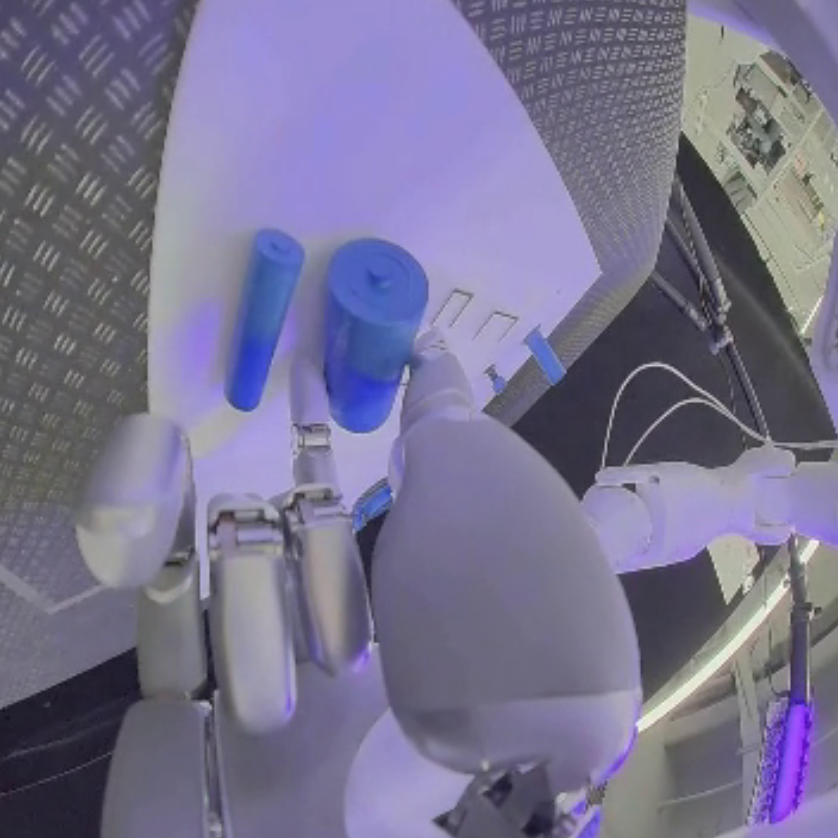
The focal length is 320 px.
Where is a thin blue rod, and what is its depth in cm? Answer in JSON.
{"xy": [265, 315], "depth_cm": 8.5}
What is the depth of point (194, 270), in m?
0.08
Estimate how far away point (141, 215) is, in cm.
5.9
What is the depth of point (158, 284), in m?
0.07
